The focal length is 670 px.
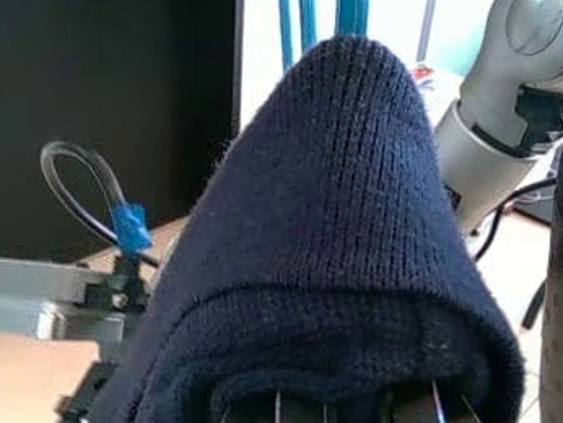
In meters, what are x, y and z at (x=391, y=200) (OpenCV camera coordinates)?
(0.014, -0.001, 0.085)

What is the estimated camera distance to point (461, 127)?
37.1 centimetres

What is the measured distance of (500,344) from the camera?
0.266 feet

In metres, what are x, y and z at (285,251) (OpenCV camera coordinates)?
(0.001, 0.005, 0.081)

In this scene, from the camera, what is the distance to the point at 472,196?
0.381 meters

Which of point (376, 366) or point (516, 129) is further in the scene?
point (516, 129)

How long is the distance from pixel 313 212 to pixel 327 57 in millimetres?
29

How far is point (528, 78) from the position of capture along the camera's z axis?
333 mm

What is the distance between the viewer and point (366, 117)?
94 millimetres

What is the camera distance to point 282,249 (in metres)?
0.081

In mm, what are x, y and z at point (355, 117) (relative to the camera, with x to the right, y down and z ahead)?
(10, -13, 93)

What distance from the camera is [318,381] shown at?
0.243 ft

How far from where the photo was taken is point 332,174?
0.286 feet

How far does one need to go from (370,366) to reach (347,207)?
0.066ft

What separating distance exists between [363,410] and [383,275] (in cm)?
1.5

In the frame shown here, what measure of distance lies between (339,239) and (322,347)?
0.044 ft

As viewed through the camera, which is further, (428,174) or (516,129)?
(516,129)

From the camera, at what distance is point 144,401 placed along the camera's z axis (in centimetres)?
8.7

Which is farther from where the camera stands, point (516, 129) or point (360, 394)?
point (516, 129)

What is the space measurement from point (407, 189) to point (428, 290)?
0.65 inches
